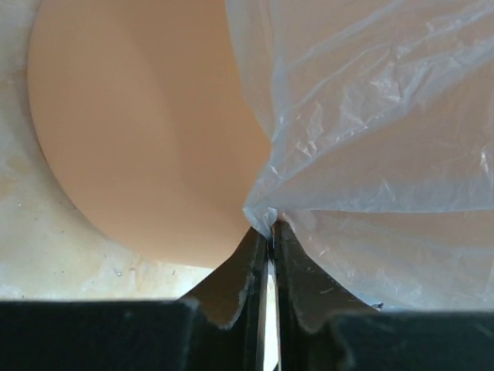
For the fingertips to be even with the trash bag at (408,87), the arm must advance 3.2 cm.
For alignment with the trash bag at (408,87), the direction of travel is right.
